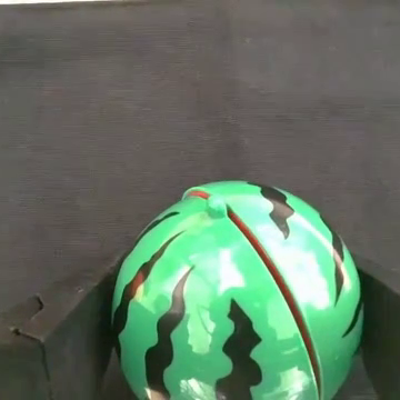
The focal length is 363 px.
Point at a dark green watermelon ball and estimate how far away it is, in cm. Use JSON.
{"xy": [236, 291], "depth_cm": 6.6}
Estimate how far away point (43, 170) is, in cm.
12.1
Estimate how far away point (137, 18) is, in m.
0.128
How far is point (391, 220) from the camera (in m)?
0.126
